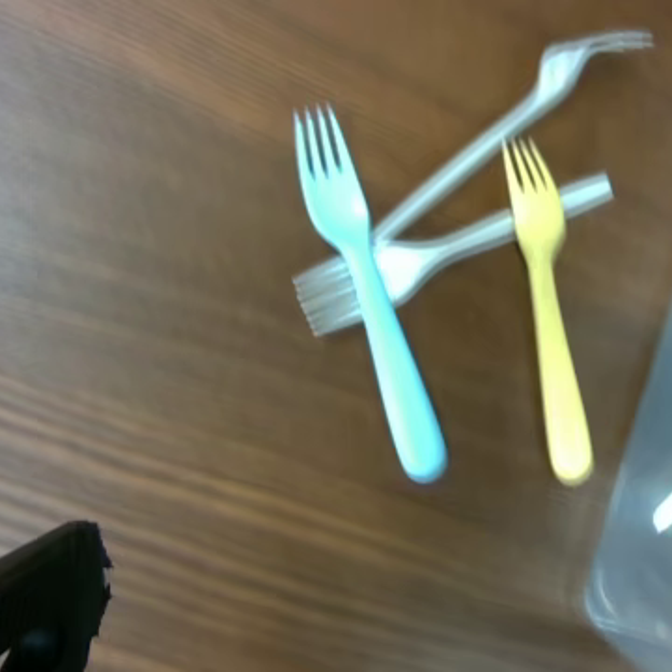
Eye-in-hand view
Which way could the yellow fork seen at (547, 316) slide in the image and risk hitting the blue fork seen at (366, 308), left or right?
Left
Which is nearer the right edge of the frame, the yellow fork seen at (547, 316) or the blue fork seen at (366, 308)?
The yellow fork
